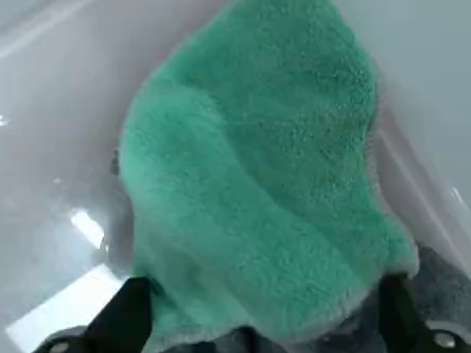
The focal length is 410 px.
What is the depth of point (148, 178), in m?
0.12
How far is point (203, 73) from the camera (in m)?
0.13
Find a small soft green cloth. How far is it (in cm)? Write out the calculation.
Location: (264, 232)
Edge pixels: (218, 17), (294, 339)
Apparent size = sqrt((294 - 218)^2 + (339 - 17)^2) = 331 px
True size ≈ 10.4 cm
Distance from the camera = focal length * true size / apparent size = 410 * 10.4 / 331 = 12.9 cm
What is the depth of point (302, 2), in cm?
13.8
